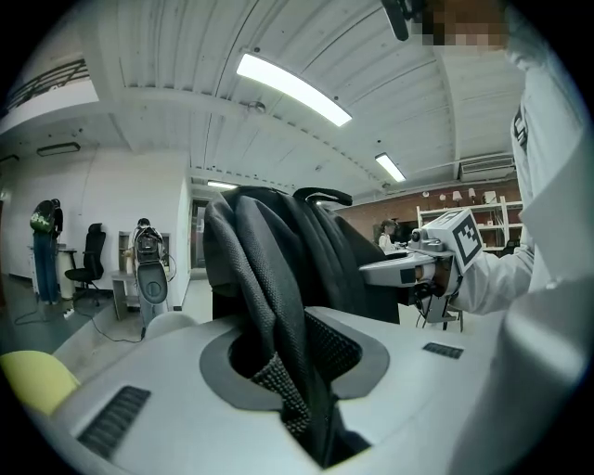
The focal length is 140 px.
How much distance separates the camera from the point at (211, 170)? (in metres) -> Approx. 2.67 m
The point at (165, 240) is less than 3 m from camera, true? -> Yes
Tell me the distance from the viewpoint to the point at (369, 121). (in metres) -> Approx. 1.44 m
the depth at the point at (166, 245)? (in metres) -> Approx. 1.65 m
Does the point at (170, 245) fall at a range of less than 1.3 m from the camera? -> No
What's the camera's distance to the point at (369, 181)? (in metres) -> Approx. 2.96 m
Based on this photo, what's the distance between the point at (166, 245) and the point at (370, 115)? (in metres) -> Approx. 3.37 m
